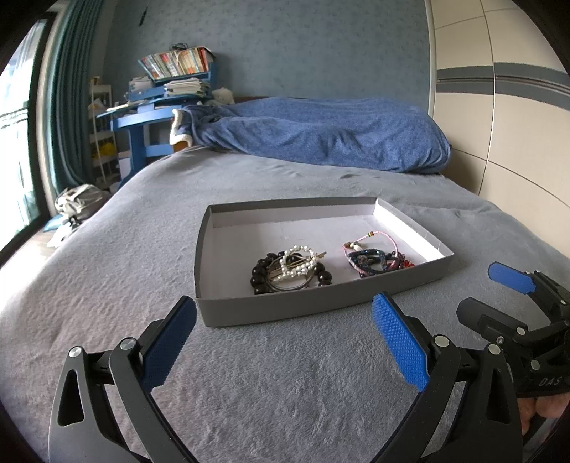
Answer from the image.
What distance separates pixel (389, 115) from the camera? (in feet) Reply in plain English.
Measured from the camera, pixel (389, 115) is 3.0 feet away.

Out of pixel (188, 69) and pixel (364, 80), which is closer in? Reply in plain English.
Between pixel (188, 69) and pixel (364, 80), the one closer to the camera is pixel (188, 69).

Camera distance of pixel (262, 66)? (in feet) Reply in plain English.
The distance from the camera to pixel (262, 66) comes out to 4.4 feet.

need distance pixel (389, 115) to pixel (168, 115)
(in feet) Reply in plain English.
Measured point to point, pixel (389, 115) and pixel (168, 115) are 4.3 feet apart.

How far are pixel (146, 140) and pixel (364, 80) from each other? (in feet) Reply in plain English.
As the crow flies, pixel (146, 140) to pixel (364, 80) is 6.4 feet.

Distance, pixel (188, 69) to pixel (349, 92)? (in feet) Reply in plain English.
Taking depth into account, pixel (188, 69) and pixel (349, 92) are 4.2 feet apart.

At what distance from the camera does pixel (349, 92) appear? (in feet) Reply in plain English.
Pixel (349, 92) appears at a camera distance of 4.8 feet.

